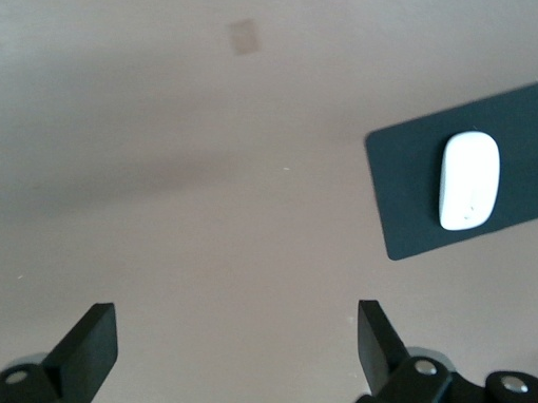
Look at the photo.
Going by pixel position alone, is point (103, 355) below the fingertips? yes
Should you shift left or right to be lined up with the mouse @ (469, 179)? right
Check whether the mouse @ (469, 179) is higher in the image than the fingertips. yes
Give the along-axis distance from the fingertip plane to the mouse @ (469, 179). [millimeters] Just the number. 263
